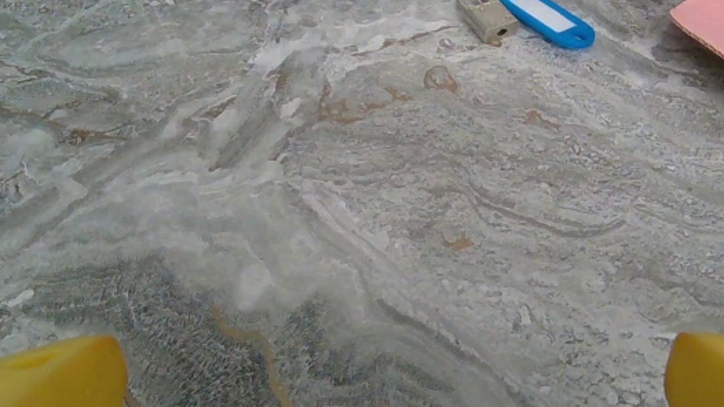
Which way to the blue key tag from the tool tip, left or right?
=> right
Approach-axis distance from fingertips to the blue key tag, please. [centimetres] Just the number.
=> 18.0
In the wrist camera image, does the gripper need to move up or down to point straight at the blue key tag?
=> up
